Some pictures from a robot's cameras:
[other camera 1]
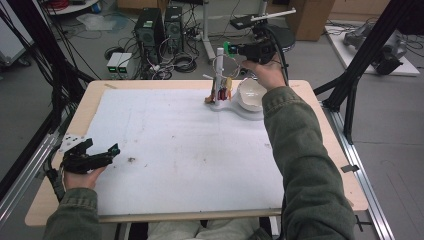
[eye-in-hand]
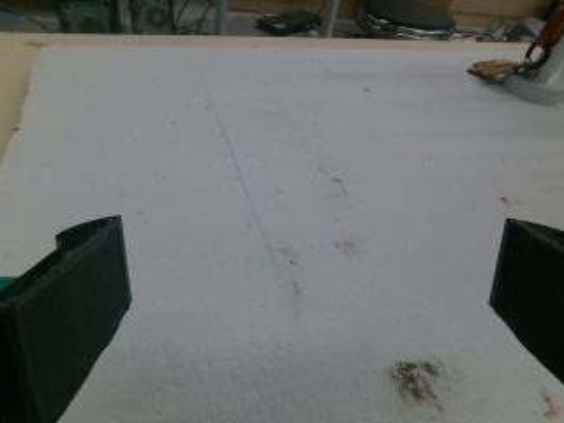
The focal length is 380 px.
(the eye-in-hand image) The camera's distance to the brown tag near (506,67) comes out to 40.1 centimetres.
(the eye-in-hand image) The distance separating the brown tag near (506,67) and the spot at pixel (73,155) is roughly 41.6 centimetres.
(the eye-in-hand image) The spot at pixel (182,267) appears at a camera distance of 18.5 centimetres.
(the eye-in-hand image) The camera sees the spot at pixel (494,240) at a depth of 23.1 centimetres.
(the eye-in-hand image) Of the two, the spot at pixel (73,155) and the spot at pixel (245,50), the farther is the spot at pixel (245,50).
